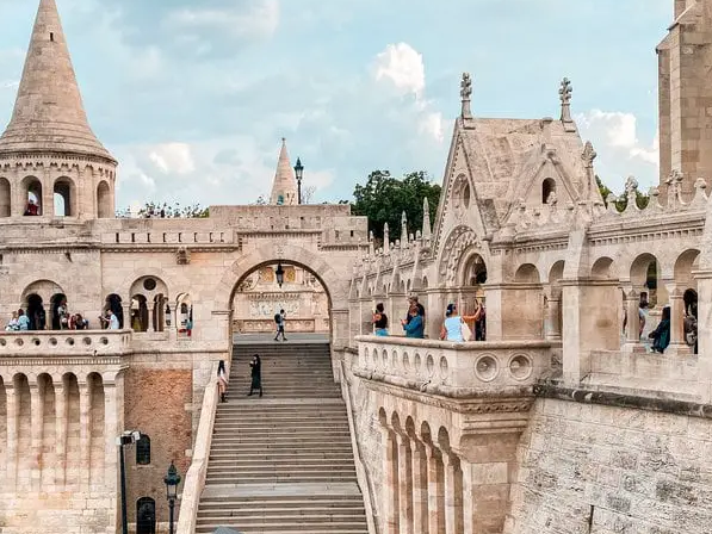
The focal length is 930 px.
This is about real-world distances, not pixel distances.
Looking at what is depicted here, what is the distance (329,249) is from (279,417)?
6.59 m

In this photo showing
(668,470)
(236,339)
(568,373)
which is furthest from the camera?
(236,339)

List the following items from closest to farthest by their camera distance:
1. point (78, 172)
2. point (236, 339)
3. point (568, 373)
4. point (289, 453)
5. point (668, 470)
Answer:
point (668, 470)
point (568, 373)
point (289, 453)
point (78, 172)
point (236, 339)

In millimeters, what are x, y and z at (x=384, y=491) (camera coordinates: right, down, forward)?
(594, 4676, 19167)

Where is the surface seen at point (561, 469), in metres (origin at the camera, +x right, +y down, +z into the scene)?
(3.03, 2.99, 13.78)

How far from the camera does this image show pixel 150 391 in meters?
29.3

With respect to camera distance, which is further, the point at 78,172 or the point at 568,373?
the point at 78,172

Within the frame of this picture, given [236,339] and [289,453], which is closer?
[289,453]

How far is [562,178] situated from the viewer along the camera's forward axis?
1593cm

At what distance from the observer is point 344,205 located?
3237cm

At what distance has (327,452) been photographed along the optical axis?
85.5 ft

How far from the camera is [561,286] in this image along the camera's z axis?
1496 cm

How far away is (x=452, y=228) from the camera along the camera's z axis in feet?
60.8

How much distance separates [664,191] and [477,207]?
14.1ft

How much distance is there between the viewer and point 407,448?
17981 mm

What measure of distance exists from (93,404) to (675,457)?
20.0 m

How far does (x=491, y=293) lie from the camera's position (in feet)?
53.3

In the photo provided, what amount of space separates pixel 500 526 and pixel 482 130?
24.4 feet

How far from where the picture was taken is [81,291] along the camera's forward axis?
3012 cm

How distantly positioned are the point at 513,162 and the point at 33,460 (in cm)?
1725

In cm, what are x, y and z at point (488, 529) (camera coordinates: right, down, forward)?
(211, 420, 1477)

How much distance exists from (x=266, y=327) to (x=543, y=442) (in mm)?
35492

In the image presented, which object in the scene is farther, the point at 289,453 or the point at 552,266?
the point at 289,453
